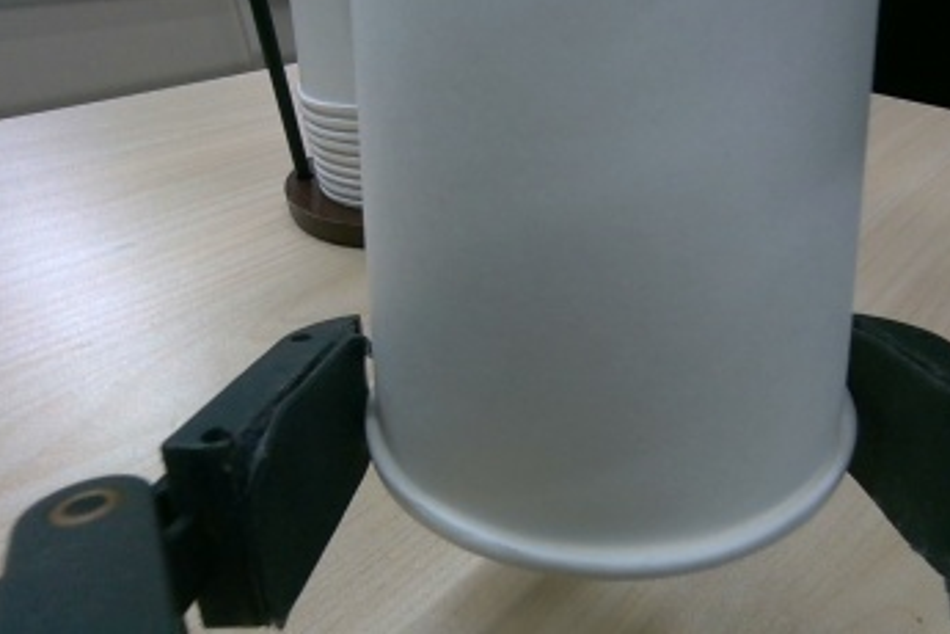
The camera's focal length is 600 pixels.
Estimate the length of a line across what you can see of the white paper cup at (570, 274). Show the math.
True size ≈ 5.8 cm
Opposite edges: (370, 274), (852, 274)
Apparent size = 852 − 370 = 482 px
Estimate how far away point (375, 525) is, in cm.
14.9
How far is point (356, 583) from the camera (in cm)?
13.6
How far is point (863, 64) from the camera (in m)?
0.063
